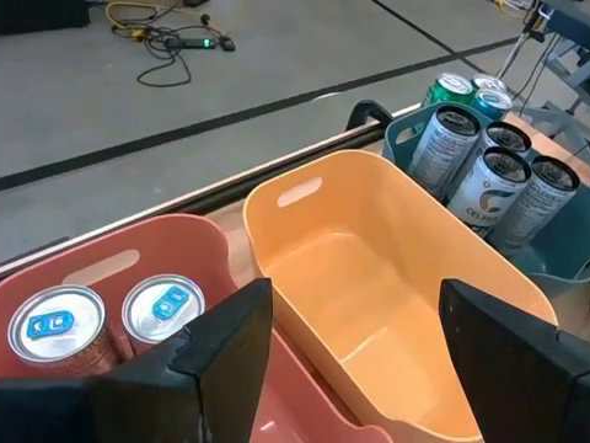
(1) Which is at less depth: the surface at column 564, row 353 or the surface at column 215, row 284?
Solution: The surface at column 564, row 353
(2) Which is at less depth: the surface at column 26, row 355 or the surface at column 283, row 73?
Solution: The surface at column 26, row 355
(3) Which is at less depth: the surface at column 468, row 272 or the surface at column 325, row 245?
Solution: The surface at column 468, row 272
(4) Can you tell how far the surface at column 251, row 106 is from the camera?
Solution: About 207.4 cm
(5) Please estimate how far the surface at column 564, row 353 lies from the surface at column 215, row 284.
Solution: About 33.9 cm
